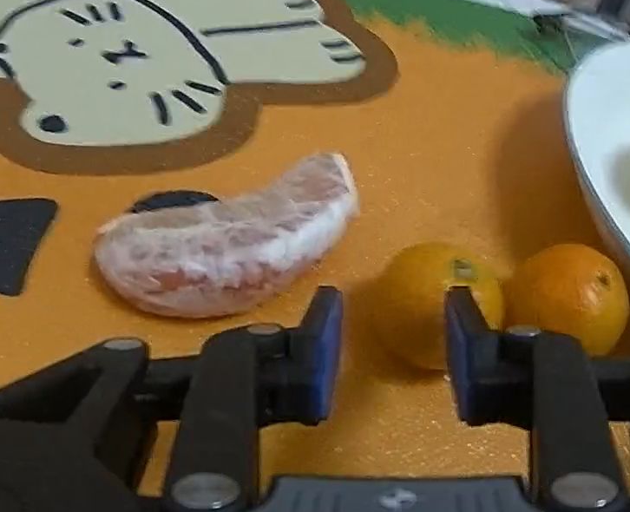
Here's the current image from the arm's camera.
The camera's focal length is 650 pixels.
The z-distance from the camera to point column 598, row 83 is 26 cm.
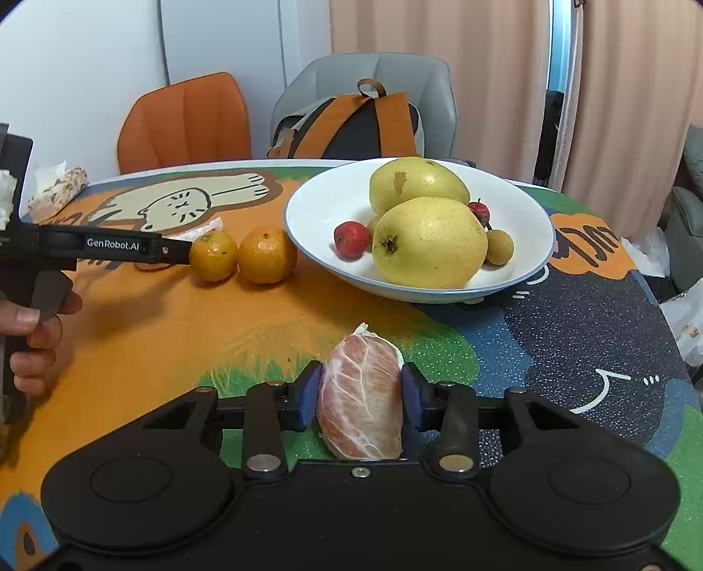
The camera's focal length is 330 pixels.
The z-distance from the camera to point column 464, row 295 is 17 cm.
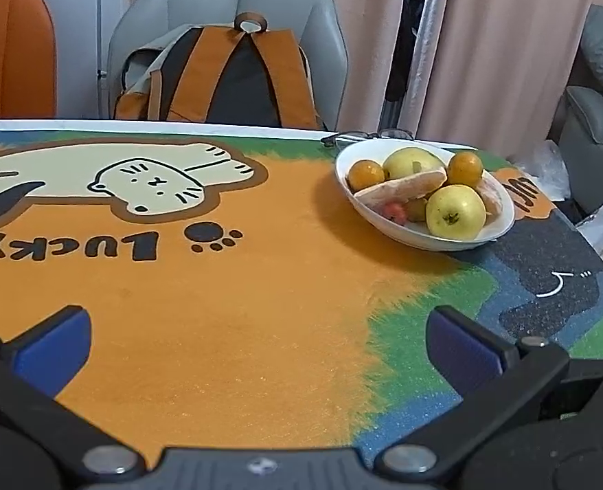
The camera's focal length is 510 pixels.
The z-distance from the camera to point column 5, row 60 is 92 cm.
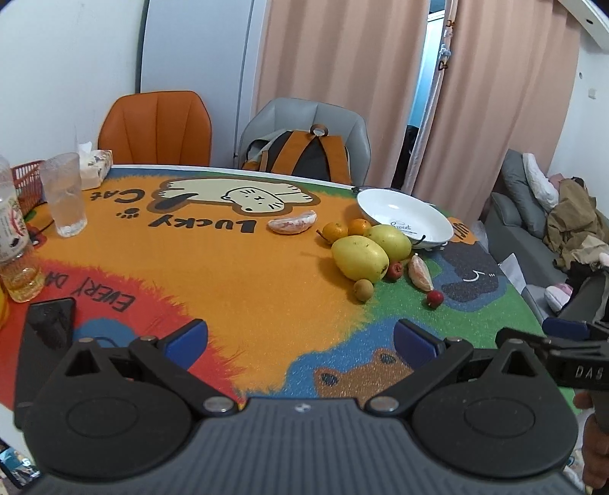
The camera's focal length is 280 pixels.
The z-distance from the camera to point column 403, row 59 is 132 cm.
